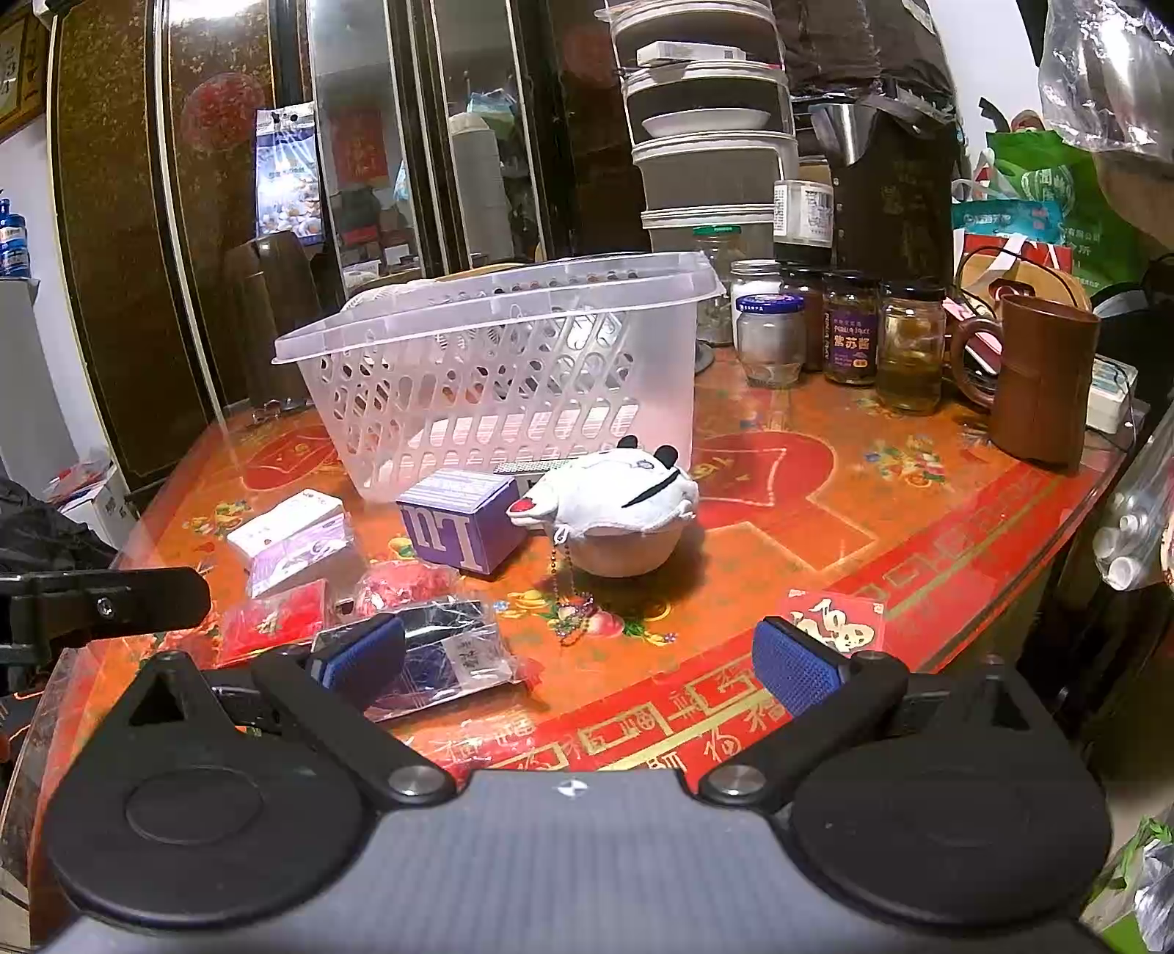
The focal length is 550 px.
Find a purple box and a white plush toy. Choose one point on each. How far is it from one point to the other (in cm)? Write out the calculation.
Purple box: at (458, 528), depth ≈ 26.7 cm
White plush toy: at (613, 505), depth ≈ 22.2 cm
Difference across the image ≈ 7.6 cm
Depth difference = 26.7 − 22.2 = 4.5 cm
Straight-line distance = √(difference across the image² + depth difference²) = √(7.6² + 4.5²) = 8.8 cm
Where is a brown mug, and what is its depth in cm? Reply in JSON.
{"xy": [1043, 383], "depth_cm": 26.7}
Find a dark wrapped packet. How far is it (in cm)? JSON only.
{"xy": [448, 656], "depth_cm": 19.1}
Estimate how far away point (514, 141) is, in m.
1.176
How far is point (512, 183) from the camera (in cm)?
123.1
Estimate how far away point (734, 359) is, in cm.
56.9
